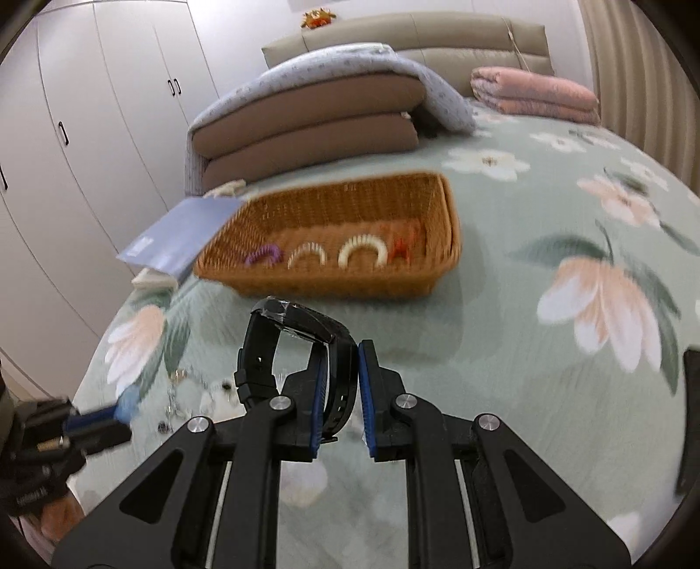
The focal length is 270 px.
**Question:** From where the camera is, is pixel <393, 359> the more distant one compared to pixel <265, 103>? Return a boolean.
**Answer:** false

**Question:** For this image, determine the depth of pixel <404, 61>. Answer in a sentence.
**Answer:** I'd estimate 0.482m.

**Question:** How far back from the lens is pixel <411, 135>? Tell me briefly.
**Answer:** Maybe 0.575m.

